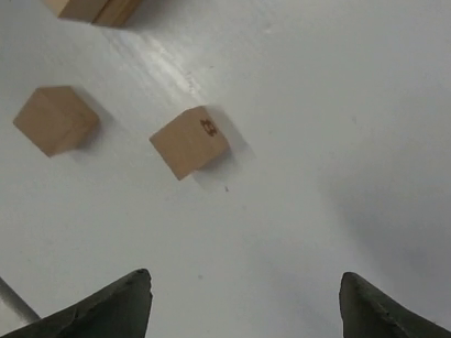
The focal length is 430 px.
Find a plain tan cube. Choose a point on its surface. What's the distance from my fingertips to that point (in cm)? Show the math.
Where the fingertips would meet: at (244, 280), depth ≈ 14.9 cm
Plain tan cube: at (56, 119), depth ≈ 25.4 cm
Forward = object depth - fingertip depth = 25.4 - 14.9 = 10.5 cm
Right of the fingertips ≈ -11.4 cm
Down from the fingertips ≈ -8.2 cm
Total distance = sqrt(forward^2 + right^2 + down^2) = sqrt(10.5^2 + (-11.4)^2 + (-8.2)^2) = 17.5 cm
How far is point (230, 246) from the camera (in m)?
0.295
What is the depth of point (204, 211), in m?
0.290
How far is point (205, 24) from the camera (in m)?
0.248
